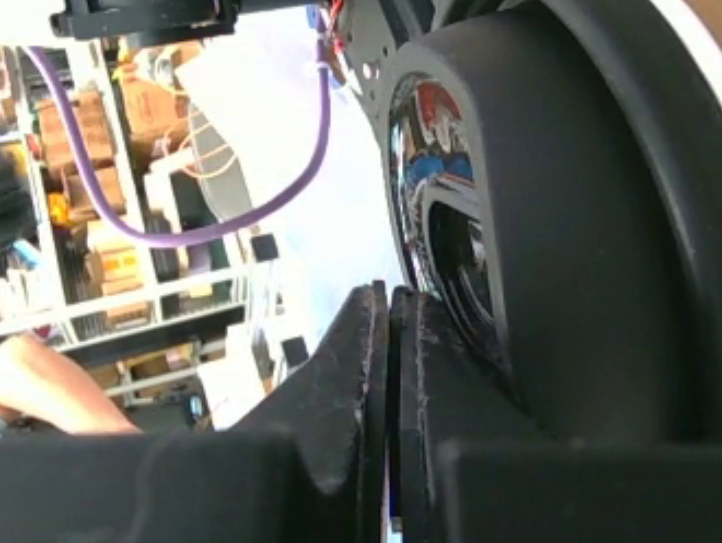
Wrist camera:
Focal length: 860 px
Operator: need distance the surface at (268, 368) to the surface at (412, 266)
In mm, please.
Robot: 873
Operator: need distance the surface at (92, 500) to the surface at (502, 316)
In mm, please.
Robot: 63
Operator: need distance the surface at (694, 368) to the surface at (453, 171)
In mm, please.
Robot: 42
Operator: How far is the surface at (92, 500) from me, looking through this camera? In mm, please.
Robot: 35
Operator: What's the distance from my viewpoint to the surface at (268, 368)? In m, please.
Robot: 1.004
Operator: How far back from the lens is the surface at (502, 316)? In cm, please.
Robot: 9.2
